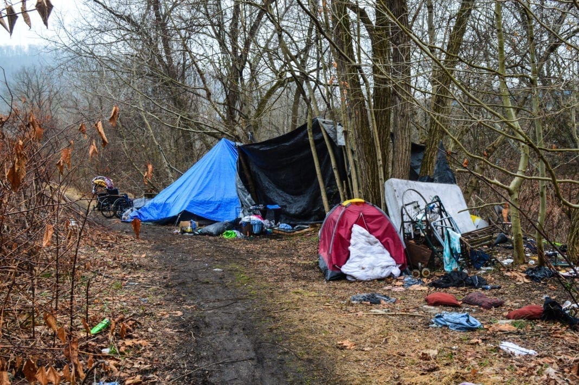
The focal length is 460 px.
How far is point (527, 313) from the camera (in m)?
4.766
